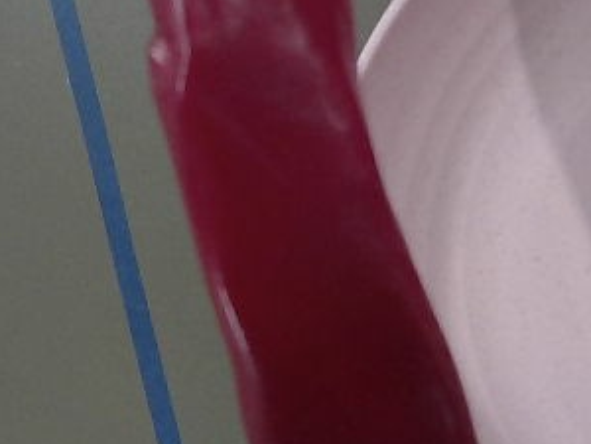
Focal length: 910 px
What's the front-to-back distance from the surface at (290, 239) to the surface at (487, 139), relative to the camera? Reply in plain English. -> Estimated 58 mm.
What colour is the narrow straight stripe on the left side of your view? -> The stripe is blue.
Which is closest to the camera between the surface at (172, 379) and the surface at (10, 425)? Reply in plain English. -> The surface at (172, 379) is the nearer one.
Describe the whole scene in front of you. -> A shiny, deep red, elongated object runs from the top of the view to the bottom, slightly blurred. To its right is part of a pale pinkish plate or bowl with a curved rim. On the left, a straight blue stripe crosses a plain grey-green surface.
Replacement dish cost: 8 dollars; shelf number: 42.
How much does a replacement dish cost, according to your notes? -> A replacement dish costs 8 dollars.
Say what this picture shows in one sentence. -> A long, glossy, dark red object is seen close up, beside a pale pinkish dish on a grey surface with a blue stripe.
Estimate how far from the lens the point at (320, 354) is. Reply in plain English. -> Around 143 mm.
